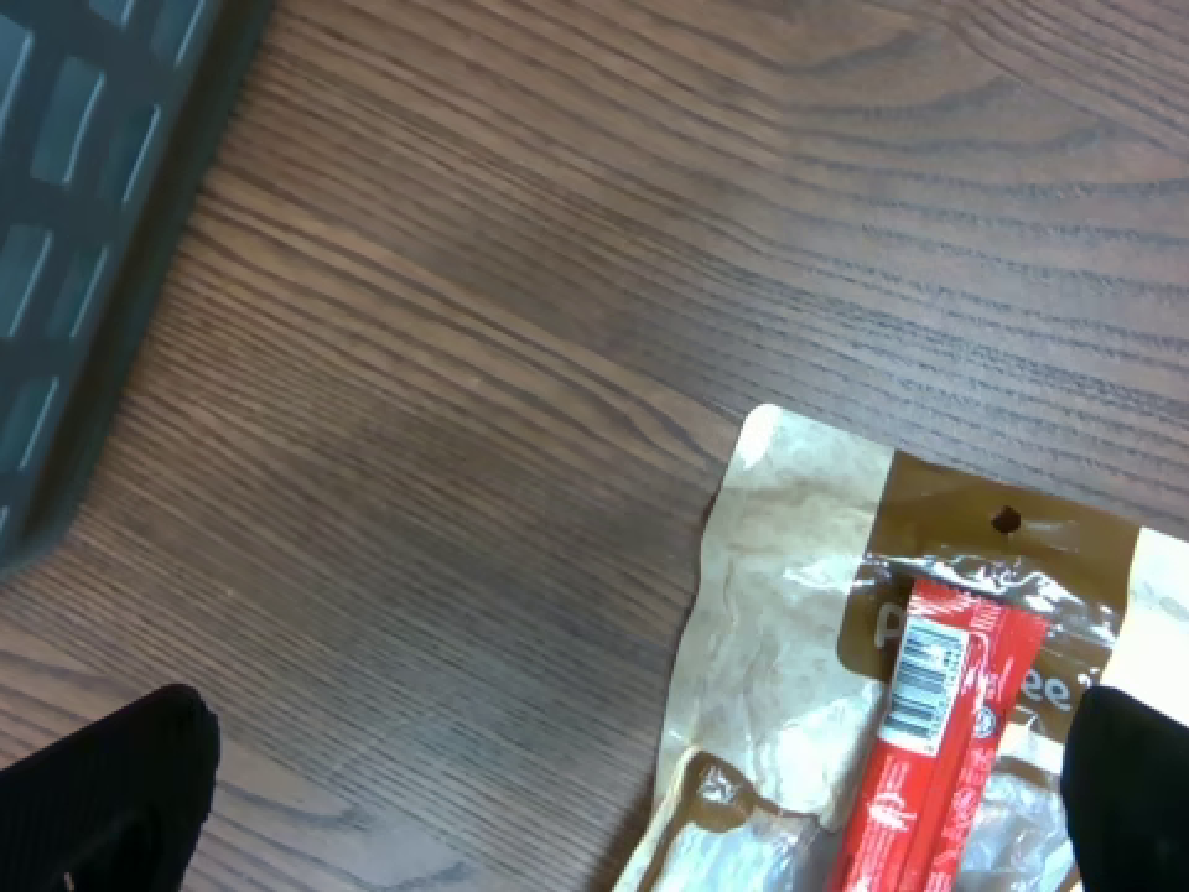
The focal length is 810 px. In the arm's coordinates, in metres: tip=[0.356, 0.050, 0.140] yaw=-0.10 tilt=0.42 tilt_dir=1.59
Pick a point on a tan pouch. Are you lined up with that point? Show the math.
Tan pouch: at (798, 595)
Where the gripper would land: (649, 541)
Gap right in the image ≈ 0.044 m
Gap up in the image ≈ -0.015 m
Image right, in the arm's axes = (cos(yaw), sin(yaw)) = (cos(-0.10), sin(-0.10)) = (0.995, -0.100)
Image up, in the arm's axes = (-sin(yaw), cos(yaw)) = (0.100, 0.995)
Move = gap right * image right + gap up * image up = 0.044 * (0.995, -0.100) + (-0.015) * (0.100, 0.995) = (0.042, -0.019) m
New position = tip + move = (0.356, 0.050) + (0.042, -0.019) = (0.398, 0.031) m
Length of the move = sqrt(0.042^2 + (-0.019)^2) = 0.046 m
Lined up (within 0.02 m)? 0.046 >= 0.02, so no
